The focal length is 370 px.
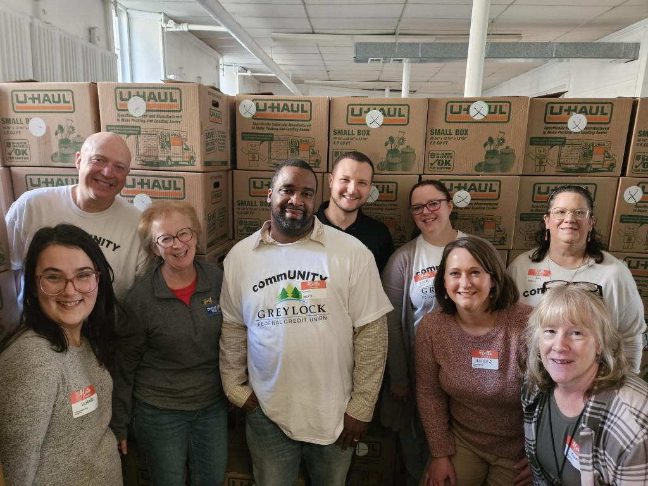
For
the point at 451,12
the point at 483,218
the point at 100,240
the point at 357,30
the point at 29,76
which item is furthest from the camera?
the point at 357,30

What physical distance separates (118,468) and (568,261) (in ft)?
6.11

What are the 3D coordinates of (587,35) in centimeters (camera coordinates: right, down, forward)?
(348, -275, 492)

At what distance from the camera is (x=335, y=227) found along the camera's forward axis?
1689 millimetres

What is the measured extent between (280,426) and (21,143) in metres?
1.79

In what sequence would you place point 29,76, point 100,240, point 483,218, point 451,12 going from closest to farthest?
point 100,240
point 483,218
point 29,76
point 451,12

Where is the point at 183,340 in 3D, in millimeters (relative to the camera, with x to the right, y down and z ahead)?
(-506, 353, 1343)

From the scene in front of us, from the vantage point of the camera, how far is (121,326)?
4.27 ft

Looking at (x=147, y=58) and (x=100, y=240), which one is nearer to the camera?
(x=100, y=240)

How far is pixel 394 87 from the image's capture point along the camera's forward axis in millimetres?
9219

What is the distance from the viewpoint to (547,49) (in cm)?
466

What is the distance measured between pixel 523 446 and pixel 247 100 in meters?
1.91

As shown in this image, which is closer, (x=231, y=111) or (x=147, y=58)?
(x=231, y=111)

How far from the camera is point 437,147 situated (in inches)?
73.7

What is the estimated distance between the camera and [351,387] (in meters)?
1.35

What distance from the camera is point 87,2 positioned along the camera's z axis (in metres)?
3.79

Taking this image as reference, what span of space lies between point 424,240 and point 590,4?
4042 mm

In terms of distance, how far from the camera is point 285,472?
1.34 meters

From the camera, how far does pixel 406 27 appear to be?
470 centimetres

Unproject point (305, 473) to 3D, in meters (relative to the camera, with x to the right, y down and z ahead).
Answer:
(-0.08, 1.00, 1.62)

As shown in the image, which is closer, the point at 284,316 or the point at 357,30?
the point at 284,316

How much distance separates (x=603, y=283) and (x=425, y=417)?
3.00 ft

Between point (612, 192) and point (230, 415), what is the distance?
222 centimetres
